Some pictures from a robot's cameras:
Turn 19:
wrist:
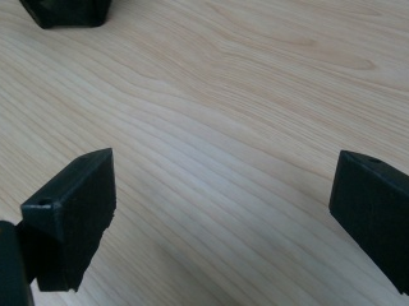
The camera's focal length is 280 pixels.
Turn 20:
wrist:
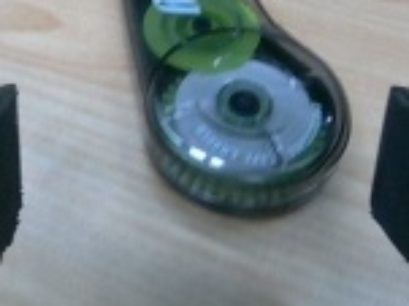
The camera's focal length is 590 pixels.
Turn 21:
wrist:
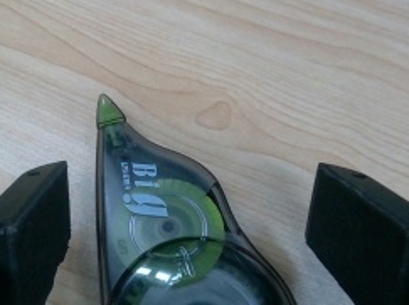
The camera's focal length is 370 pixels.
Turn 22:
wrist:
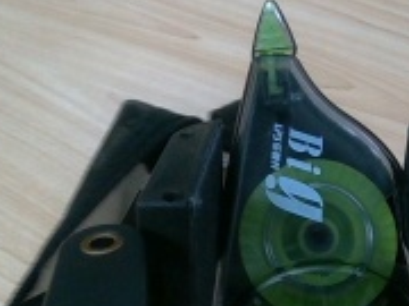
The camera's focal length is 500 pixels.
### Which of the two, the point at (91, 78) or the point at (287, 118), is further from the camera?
The point at (91, 78).

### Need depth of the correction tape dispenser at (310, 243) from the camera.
Approximately 79 mm.

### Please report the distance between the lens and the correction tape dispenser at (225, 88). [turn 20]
Approximately 142 mm.

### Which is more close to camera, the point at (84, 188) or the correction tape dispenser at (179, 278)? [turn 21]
The correction tape dispenser at (179, 278).

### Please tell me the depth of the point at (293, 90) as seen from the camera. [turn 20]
Approximately 142 mm.

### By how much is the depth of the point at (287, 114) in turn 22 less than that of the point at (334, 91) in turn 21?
68 mm.

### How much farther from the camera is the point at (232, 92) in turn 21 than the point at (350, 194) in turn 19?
59 mm.

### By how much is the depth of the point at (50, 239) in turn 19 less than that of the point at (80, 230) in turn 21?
44 mm.

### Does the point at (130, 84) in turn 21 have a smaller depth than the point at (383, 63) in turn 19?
Yes.

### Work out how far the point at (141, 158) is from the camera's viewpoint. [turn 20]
Approximately 146 mm.

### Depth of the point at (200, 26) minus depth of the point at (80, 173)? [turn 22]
Approximately 42 mm.

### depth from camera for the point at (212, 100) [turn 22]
Approximately 277 mm.

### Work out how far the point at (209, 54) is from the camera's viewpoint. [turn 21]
Approximately 155 mm.

